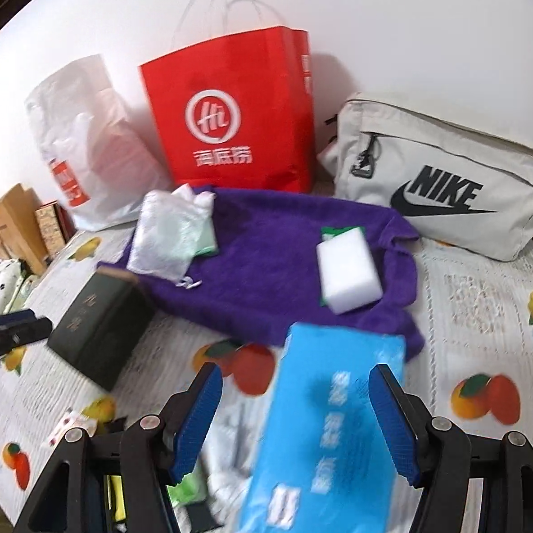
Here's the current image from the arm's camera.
Suppose the photo is turned upside down. Does the blue tissue pack end up nearer the top than the beige Nike pouch? -> yes
Scanning the image like a line of English text, which would you come to first, the blue tissue pack or the beige Nike pouch? -> the blue tissue pack
Seen through the back of a slide of this image, which side holds the beige Nike pouch, right or left? -> left
